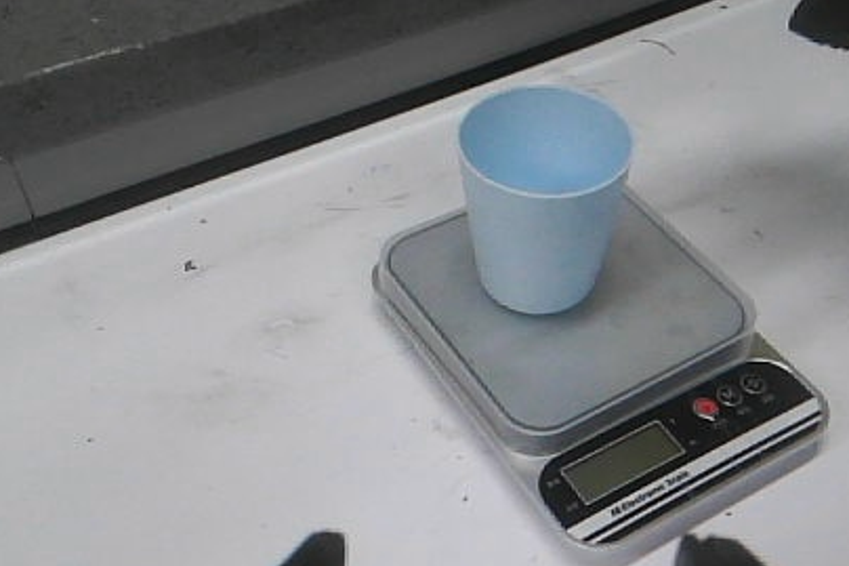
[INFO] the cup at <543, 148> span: 3.9 inches
